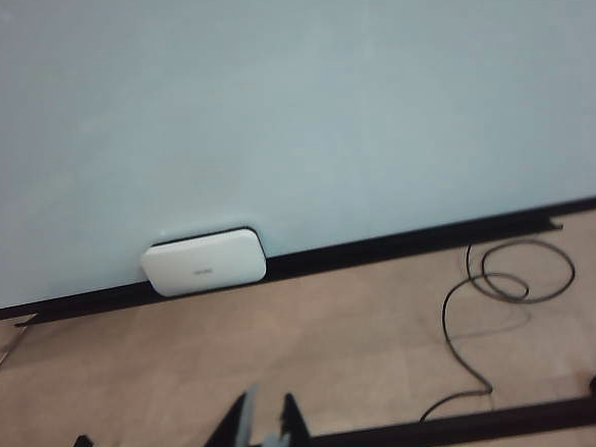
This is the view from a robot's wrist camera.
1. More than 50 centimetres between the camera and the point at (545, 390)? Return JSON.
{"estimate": true}
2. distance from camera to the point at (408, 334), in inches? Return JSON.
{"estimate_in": 49.0}
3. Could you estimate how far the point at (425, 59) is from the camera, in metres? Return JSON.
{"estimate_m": 0.392}
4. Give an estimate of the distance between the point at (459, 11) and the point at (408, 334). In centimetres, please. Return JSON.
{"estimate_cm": 100.8}
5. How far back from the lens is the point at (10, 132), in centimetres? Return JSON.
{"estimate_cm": 45.6}
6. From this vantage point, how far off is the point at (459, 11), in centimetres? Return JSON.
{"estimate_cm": 37.0}
